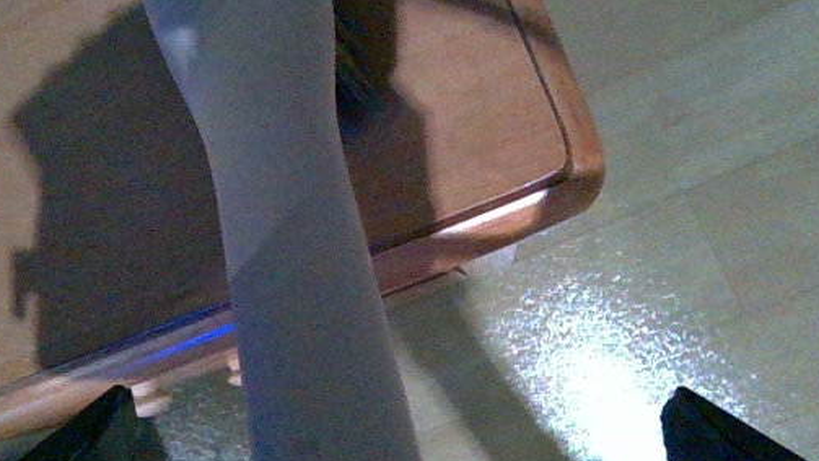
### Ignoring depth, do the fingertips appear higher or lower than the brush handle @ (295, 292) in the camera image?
In the camera image, the fingertips appear lower than the brush handle @ (295, 292).

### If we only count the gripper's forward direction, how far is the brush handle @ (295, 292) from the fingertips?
0.9 centimeters more.

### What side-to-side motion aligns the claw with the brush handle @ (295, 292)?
Roughly 1.5 centimeters to the left for the brush handle @ (295, 292).

